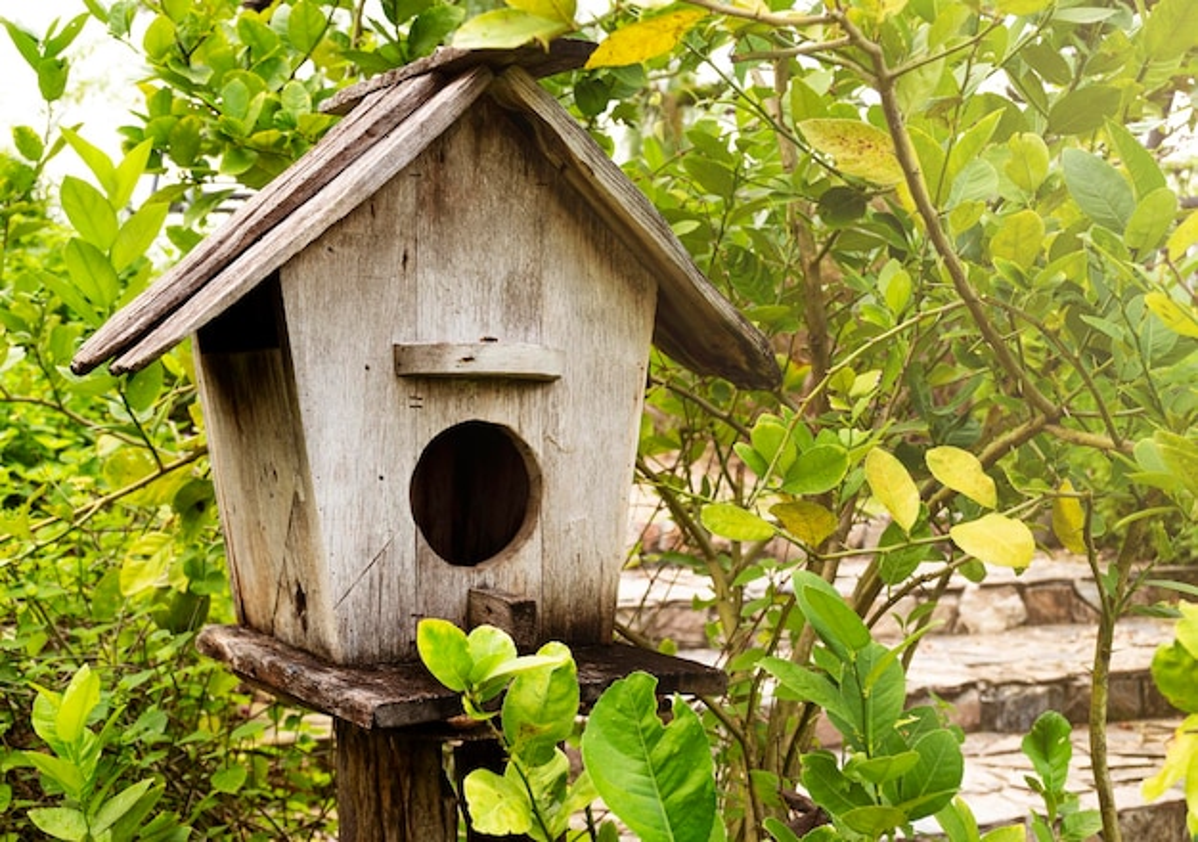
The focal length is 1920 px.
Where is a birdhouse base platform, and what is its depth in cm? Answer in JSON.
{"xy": [414, 680], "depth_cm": 85.3}
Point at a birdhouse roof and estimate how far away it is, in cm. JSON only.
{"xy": [381, 157], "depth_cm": 85.6}
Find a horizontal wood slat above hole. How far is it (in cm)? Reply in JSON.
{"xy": [479, 360], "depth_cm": 89.1}
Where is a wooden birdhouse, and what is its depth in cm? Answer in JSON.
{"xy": [431, 362], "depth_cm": 88.1}
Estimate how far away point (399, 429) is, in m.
0.884
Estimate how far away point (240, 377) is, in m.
0.931
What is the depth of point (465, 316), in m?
0.902
